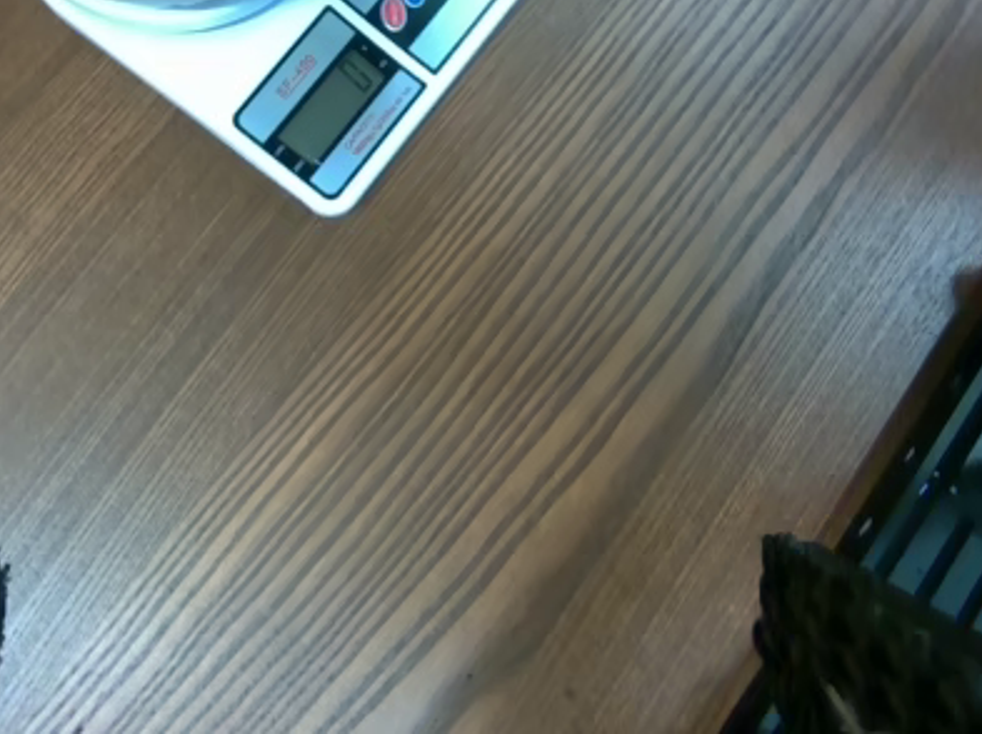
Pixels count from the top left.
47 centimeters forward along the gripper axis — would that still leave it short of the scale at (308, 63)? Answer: No.
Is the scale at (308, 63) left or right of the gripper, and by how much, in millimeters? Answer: Left by 38 millimeters.
